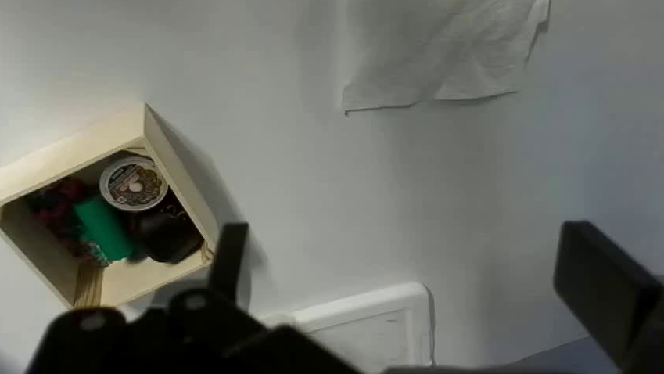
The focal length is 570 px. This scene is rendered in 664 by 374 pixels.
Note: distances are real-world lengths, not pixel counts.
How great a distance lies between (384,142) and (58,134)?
281 mm

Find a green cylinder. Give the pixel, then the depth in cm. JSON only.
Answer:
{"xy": [102, 228], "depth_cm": 46.0}

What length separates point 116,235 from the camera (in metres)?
0.468

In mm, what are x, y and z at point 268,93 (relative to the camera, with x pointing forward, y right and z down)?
(478, -54, -79)

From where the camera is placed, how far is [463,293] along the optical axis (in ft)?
2.202

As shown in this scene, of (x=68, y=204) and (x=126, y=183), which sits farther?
(x=68, y=204)

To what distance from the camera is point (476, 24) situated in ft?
1.622

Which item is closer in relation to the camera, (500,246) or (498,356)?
(500,246)

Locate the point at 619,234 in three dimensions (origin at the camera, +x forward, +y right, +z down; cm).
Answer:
(68.9, 33.3, 5.5)

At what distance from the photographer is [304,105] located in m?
0.493

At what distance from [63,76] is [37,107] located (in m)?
0.034

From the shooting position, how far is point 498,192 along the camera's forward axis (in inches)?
23.78

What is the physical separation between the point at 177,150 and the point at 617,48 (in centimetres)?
41.4

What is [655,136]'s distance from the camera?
0.621m

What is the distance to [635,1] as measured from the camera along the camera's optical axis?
525 millimetres

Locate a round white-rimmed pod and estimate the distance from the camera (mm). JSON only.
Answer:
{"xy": [134, 184], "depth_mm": 431}

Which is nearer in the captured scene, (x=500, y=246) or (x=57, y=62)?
(x=57, y=62)

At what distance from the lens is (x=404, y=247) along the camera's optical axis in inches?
24.02

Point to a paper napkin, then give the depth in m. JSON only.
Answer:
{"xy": [445, 24], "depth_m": 0.487}

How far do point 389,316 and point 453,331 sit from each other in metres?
0.101
